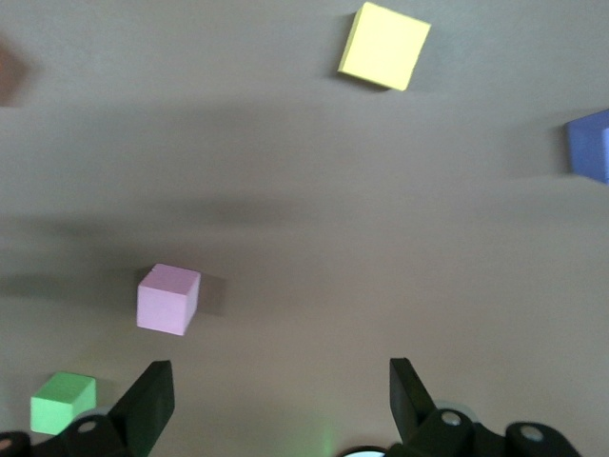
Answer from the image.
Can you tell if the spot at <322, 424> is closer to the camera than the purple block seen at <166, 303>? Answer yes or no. no
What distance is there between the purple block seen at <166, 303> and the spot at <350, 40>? 0.356 m
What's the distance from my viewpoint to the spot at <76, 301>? 0.524 m
